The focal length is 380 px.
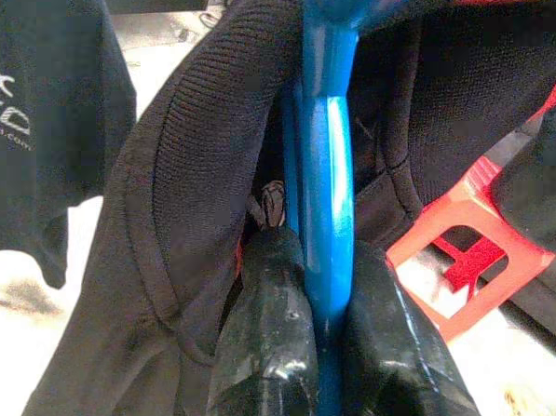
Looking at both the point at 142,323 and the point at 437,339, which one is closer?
the point at 437,339

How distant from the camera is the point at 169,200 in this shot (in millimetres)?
92

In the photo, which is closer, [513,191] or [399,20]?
[399,20]

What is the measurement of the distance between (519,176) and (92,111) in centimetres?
83.6

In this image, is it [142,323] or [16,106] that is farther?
[16,106]

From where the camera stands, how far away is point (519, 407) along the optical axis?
1.03 meters

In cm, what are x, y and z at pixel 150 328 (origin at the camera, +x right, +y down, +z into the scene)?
(-4.1, 3.9, 12.0)

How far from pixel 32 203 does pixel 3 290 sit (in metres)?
0.36

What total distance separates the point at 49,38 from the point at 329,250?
1.381 feet

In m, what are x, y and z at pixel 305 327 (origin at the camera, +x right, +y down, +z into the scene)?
(0.005, 0.019, 0.061)

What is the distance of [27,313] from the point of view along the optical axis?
2.434 feet

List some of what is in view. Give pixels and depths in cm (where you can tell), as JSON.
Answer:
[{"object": "blue bar", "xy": [328, 173], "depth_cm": 6.7}, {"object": "red stool", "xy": [461, 239]}]

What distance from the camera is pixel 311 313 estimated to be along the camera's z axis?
6.7 cm

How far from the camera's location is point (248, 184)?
0.10 metres

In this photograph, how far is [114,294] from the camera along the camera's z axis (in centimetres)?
11.3

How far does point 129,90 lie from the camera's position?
0.42m

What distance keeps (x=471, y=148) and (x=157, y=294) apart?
10.9cm

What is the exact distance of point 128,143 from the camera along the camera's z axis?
0.303 feet
